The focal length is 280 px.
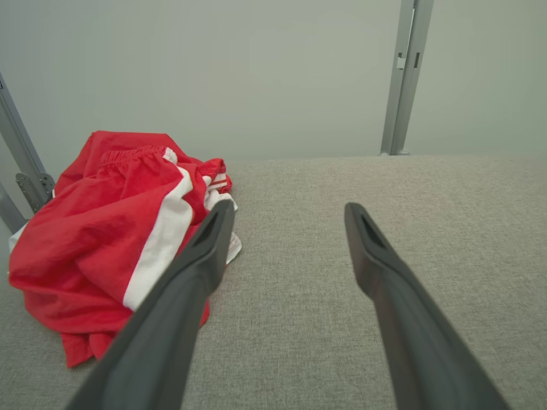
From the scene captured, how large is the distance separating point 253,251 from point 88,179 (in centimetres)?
16.6

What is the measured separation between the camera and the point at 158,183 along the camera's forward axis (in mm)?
251

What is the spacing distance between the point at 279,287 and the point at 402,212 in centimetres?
16.5

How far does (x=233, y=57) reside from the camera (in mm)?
565

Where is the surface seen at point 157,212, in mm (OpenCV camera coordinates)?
(-84, 6, 204)

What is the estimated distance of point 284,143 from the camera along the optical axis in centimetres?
69.2

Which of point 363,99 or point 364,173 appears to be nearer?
point 364,173

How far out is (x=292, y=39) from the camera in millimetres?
563

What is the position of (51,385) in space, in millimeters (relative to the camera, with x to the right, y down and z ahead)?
(-147, 120, 181)

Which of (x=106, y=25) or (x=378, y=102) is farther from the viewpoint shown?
(x=378, y=102)

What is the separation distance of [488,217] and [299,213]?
0.201 metres

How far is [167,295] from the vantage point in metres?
0.071

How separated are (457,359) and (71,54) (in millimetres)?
740

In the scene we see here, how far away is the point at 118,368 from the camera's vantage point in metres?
0.055

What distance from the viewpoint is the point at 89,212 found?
0.207 meters

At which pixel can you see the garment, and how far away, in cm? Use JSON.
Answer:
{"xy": [110, 240], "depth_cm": 19.7}

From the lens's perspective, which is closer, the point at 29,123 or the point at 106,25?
the point at 106,25

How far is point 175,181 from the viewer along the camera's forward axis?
0.245 m
